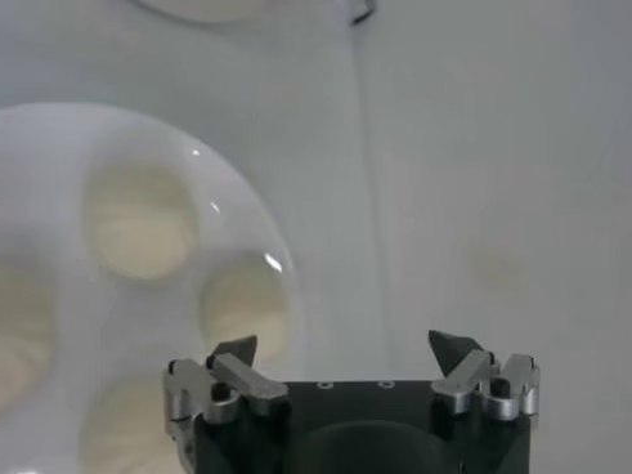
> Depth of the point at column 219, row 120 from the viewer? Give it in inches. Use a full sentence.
From where the picture was taken, the point at column 219, row 120 is about 16.2 inches away.
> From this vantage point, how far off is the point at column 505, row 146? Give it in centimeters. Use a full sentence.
In this image, the depth of the point at column 505, row 146 is roughly 47.8 centimeters.
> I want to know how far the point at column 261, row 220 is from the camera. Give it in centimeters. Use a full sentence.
The camera is separated from the point at column 261, row 220 by 40.0 centimeters.
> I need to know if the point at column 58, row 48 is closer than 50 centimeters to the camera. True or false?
True.
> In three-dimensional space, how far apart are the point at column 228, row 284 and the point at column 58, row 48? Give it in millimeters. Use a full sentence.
Going straight from the point at column 228, row 284 to the point at column 58, row 48 covers 218 millimeters.
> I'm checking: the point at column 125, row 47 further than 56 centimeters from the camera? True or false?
False.
